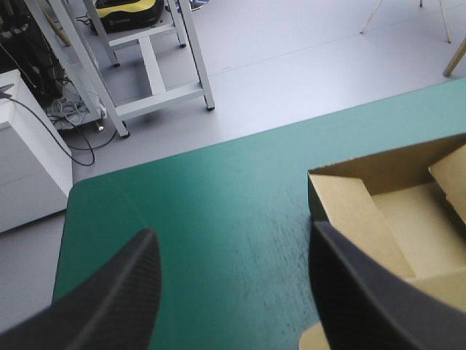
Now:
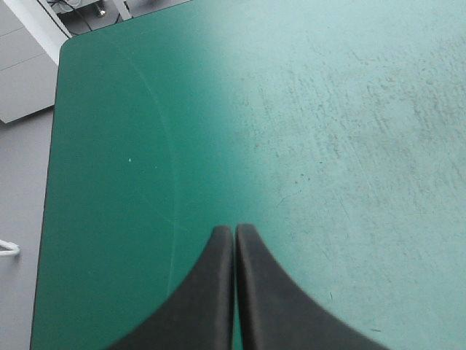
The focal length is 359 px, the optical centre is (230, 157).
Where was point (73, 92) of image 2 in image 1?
[80, 234]
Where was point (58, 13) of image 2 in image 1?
[60, 130]
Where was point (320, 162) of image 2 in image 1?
[303, 312]
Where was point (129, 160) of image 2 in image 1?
hidden
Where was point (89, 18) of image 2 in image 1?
[88, 133]
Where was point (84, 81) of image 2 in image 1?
[91, 223]
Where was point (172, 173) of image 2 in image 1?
[169, 321]
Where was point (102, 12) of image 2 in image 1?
[100, 128]
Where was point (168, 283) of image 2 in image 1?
out of view
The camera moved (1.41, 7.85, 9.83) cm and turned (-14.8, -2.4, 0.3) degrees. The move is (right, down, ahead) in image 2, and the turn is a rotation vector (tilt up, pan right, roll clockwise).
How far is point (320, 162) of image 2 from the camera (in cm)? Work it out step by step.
Same point in image 1: (303, 312)
Lens distortion: small
Corrected for the turn = (303, 312) rotated by (14.8, 2.4, -0.3) degrees = (314, 211)
Disparity in y = 211 - 162 = 49 px
Pixels from centre = 211 - 157 = 54 px
Depth = (focal length * move down - pixels from centre * move ahead) / disparity = (359 * 7.85 - 54 * 9.83) / 49 = (2818.15 - 530.82) / 49 = 2287.33 / 49 = 46.7 cm
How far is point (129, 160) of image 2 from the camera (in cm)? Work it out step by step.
Same point in image 1: hidden, so can't triangulate
Estimated depth: about 54.2 cm
